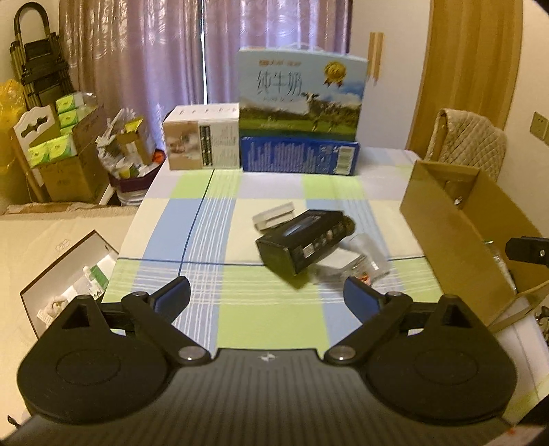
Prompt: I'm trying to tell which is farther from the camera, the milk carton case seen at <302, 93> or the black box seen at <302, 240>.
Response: Probably the milk carton case.

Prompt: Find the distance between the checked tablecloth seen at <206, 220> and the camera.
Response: Close to 48.4 centimeters.

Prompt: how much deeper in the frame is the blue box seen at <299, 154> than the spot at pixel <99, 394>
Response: Roughly 54.9 centimeters farther from the camera.

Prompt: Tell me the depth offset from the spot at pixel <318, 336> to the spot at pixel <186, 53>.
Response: by 90.1 centimeters

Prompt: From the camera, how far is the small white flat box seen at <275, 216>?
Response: Estimated at 42.1 centimeters.

